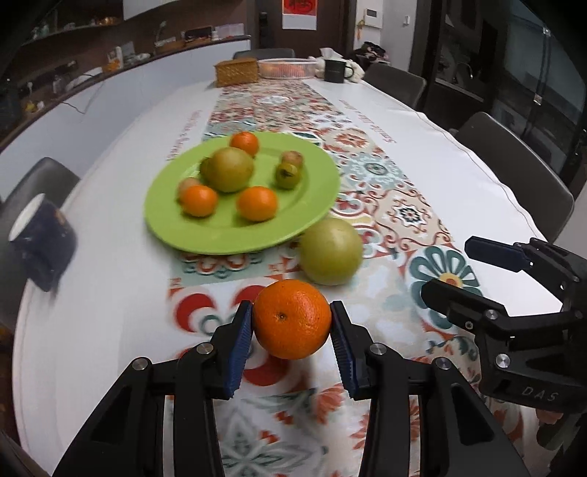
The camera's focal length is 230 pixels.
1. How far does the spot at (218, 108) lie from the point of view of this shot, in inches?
Roughly 18 in
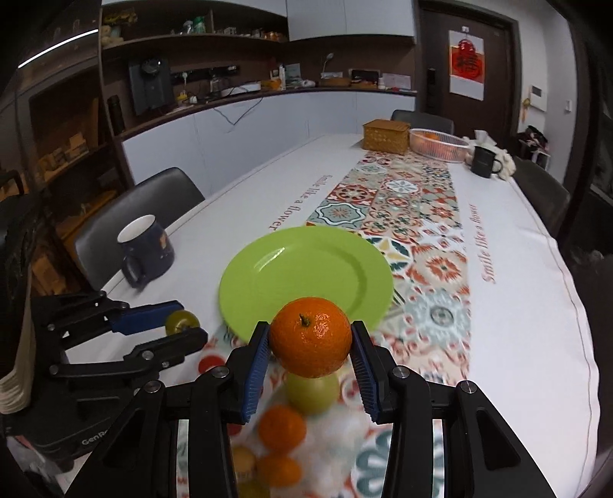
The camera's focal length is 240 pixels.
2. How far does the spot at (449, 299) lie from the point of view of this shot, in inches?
Roughly 11 in
